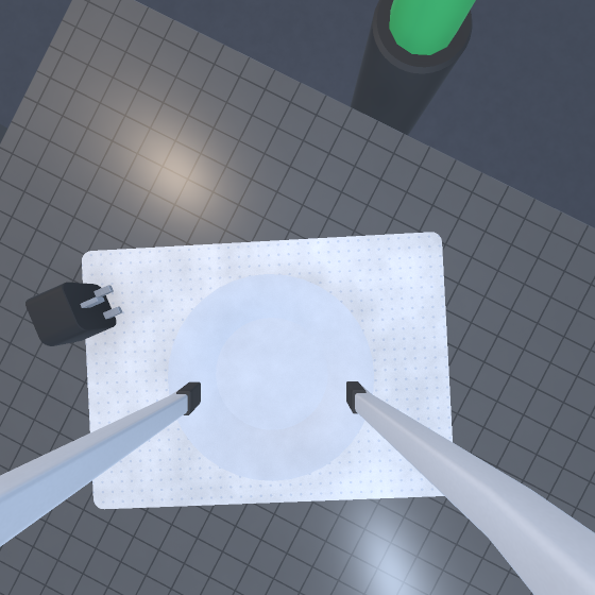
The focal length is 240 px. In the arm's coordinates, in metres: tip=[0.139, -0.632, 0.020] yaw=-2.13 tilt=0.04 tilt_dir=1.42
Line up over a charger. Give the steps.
Charger: pixel (71, 312)
Spot straight below the gripper: (285, 354)
Error right in the image: about -0.173 m
Error up in the image: about 0.040 m
Image right, in the arm's axes = (cos(yaw), sin(yaw)) = (cos(-2.13), sin(-2.13)) = (-0.531, -0.848)
Image up, in the arm's axes = (-sin(yaw), cos(yaw)) = (0.848, -0.531)
Move = error right * image right + error up * image up = -0.173 * (-0.531, -0.848) + 0.040 * (0.848, -0.531) = (0.126, 0.125) m
Goal = tip + move = (0.139, -0.632) + (0.126, 0.125) = (0.265, -0.507) m
Length of the move = sqrt(0.126^2 + 0.125^2) = 0.177 m
Lined up before the move (within 0.02 m)? 0.177 >= 0.02, so no
